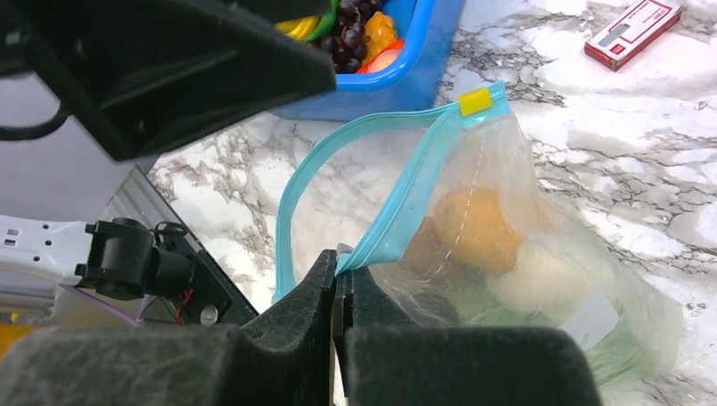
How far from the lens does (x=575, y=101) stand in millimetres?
378

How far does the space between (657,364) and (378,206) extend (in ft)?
0.918

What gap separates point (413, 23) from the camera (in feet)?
1.114

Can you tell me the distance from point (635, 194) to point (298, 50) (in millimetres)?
322

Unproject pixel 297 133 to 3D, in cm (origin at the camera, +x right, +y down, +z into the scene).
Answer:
(-8.5, -9.6, 54.6)

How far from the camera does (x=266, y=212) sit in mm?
526

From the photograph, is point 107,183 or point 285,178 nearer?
point 285,178

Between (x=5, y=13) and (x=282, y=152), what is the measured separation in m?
0.427

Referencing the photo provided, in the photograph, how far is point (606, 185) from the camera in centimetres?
34.0

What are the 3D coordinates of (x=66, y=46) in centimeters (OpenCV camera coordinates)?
(-8.8, -4.7, 11.7)

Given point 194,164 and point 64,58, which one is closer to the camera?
point 64,58

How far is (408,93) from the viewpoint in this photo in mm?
394

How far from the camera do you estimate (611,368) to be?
0.934 ft

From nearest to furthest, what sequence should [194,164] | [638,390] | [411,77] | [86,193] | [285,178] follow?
1. [638,390]
2. [411,77]
3. [285,178]
4. [194,164]
5. [86,193]

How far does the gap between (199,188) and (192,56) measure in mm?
519

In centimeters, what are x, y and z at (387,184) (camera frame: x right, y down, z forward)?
(3.3, -2.0, 44.6)

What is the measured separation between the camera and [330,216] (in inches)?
18.60

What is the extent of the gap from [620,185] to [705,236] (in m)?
0.069

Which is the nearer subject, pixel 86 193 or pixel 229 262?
pixel 229 262

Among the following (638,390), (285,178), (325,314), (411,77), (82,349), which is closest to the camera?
(82,349)

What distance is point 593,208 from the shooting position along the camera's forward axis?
339 mm

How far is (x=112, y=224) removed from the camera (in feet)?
1.465

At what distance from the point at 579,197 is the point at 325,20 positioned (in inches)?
13.32
